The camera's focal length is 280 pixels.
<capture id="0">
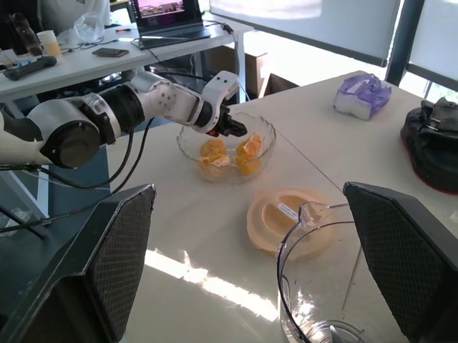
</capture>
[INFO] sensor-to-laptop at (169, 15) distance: 52.7 in
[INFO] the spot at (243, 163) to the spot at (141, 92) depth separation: 5.8 in
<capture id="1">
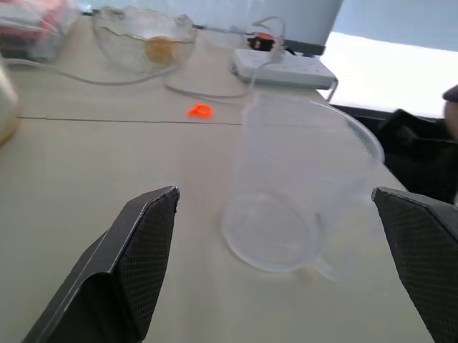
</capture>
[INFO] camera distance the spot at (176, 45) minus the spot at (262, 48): -4.1 in
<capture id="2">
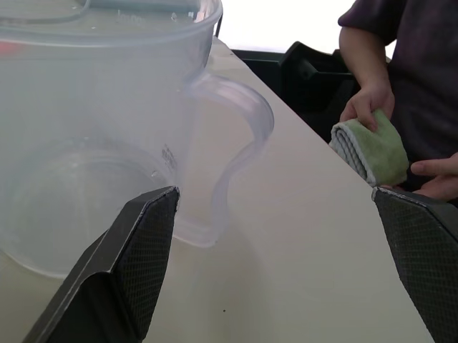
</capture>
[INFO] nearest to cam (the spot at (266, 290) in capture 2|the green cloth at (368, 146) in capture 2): The spot at (266, 290) in capture 2
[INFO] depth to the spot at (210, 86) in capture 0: 19.0 in
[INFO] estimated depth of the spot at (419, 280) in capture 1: 2.9 in
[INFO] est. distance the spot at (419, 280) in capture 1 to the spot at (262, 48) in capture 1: 22.7 in
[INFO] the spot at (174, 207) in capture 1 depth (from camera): 3.9 in
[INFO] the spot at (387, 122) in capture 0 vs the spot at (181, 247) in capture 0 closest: The spot at (181, 247) in capture 0
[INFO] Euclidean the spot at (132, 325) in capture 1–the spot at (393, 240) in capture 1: 3.1 in
